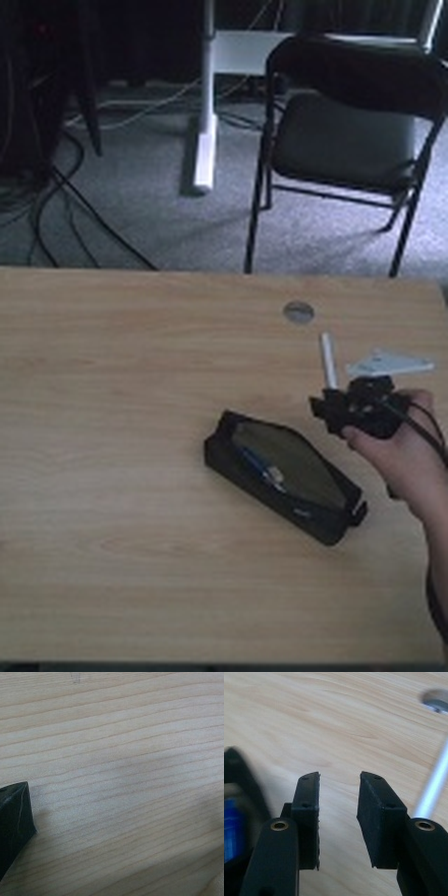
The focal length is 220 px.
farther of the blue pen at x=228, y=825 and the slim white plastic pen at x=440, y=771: The slim white plastic pen
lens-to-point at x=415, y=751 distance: 0.256 m
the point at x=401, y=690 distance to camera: 0.313 m
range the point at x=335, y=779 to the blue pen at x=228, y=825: 0.113 m
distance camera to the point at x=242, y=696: 0.310 m
